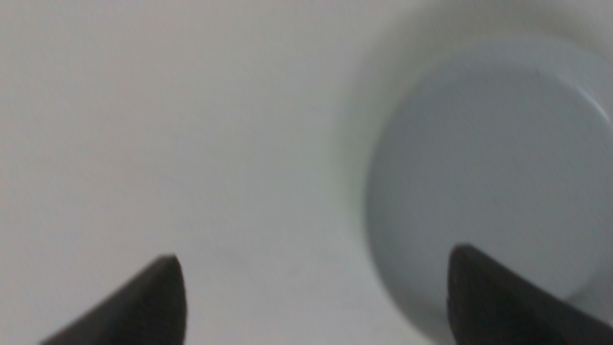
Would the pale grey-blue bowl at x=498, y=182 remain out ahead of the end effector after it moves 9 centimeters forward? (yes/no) Yes
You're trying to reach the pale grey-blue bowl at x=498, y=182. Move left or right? Right for the pale grey-blue bowl at x=498, y=182.
